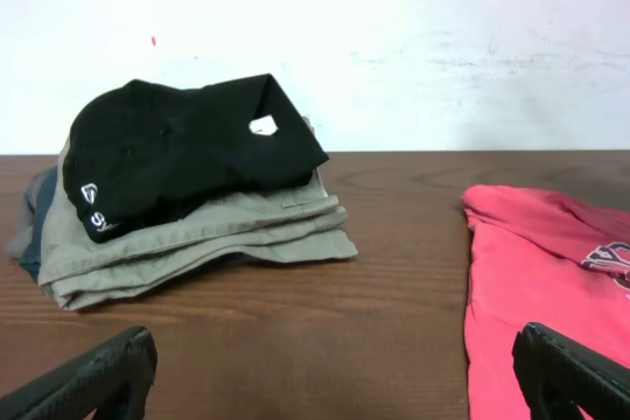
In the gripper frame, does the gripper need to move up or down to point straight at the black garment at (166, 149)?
down
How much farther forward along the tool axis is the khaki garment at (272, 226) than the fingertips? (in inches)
9.5 inches
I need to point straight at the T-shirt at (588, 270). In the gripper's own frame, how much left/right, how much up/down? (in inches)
10.0 inches right, 5.8 inches down
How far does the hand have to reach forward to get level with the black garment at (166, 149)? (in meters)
0.254 meters
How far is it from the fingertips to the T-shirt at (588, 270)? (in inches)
14.9 inches
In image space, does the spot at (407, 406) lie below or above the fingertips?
below
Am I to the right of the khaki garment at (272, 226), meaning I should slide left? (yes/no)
yes
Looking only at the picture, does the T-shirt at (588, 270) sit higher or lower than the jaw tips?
higher
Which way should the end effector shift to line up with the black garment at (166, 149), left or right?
left
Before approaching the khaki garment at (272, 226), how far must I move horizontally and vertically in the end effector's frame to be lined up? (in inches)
2.3 inches left, 3.8 inches down
